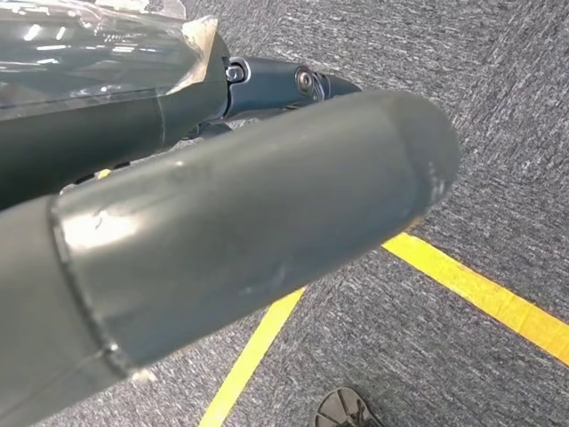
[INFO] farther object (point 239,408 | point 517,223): Point 239,408.
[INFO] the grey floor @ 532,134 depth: 463 mm.
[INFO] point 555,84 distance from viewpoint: 462 mm.
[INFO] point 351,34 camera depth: 621 mm.
